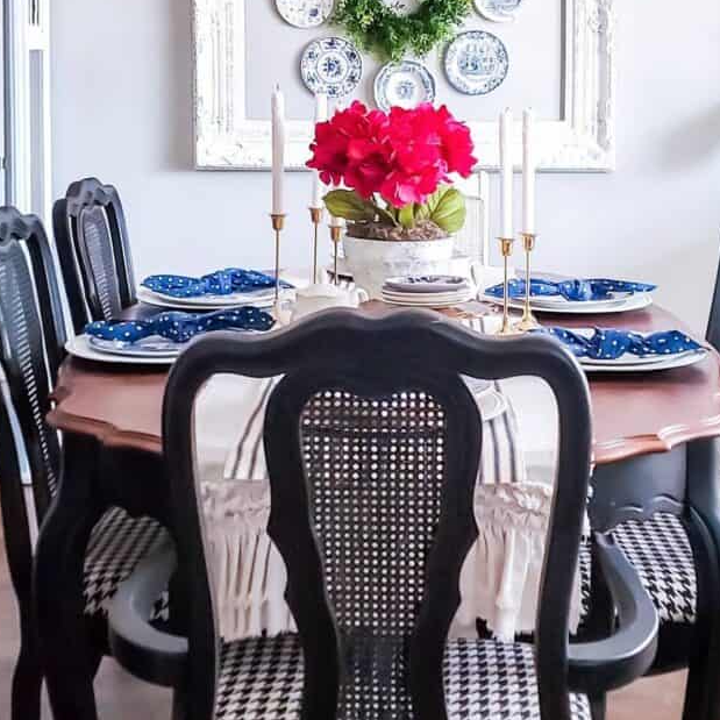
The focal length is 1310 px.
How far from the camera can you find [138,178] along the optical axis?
4119 millimetres

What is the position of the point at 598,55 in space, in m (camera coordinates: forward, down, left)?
(3.97, -0.93, -0.73)

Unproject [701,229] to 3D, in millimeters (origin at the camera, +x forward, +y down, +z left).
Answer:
(4090, -409, -1074)

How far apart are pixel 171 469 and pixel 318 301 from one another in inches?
34.3

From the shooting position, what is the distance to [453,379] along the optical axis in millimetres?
1184

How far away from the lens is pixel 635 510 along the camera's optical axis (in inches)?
66.2

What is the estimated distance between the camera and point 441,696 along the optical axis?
131 cm

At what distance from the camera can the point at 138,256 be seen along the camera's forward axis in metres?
4.16

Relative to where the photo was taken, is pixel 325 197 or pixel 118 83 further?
pixel 118 83

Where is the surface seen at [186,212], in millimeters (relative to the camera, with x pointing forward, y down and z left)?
(4133, -465, 545)

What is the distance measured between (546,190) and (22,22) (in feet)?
5.35

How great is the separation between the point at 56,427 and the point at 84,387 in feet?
0.41

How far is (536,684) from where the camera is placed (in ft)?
4.71

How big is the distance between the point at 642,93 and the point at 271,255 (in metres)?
1.26

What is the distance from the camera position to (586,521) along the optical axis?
1670 mm

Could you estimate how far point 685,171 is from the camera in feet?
13.3

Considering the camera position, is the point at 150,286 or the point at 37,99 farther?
the point at 37,99

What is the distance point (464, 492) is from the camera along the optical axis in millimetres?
1227

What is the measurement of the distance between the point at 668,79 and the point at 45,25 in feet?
6.24

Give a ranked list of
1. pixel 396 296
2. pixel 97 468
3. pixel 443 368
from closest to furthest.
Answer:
1. pixel 443 368
2. pixel 97 468
3. pixel 396 296

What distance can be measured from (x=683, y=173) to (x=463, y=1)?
87 cm

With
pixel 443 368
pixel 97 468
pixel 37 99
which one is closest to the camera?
pixel 443 368
